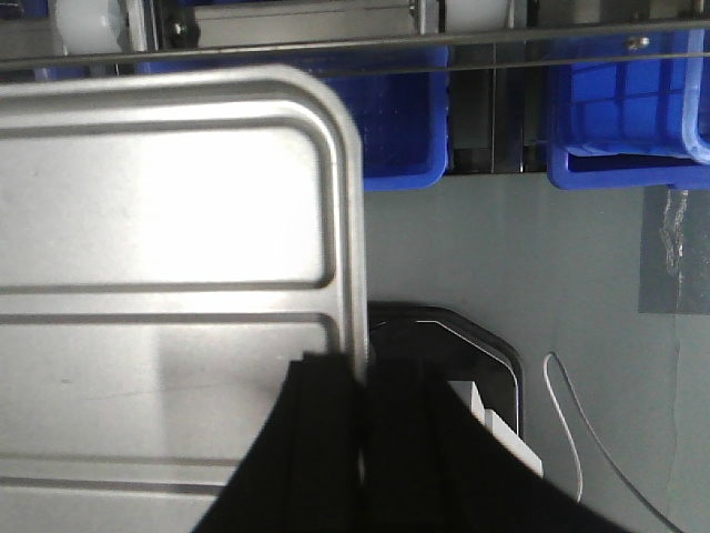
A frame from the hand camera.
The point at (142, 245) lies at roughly twelve centimetres from the camera.
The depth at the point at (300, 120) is eleven centimetres.
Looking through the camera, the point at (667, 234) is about one hundred two centimetres away.
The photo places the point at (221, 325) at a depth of twelve centimetres.
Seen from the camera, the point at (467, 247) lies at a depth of eighty-six centimetres.
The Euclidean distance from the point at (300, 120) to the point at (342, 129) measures one centimetre.
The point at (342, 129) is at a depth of eleven centimetres.
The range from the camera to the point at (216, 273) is twelve centimetres.
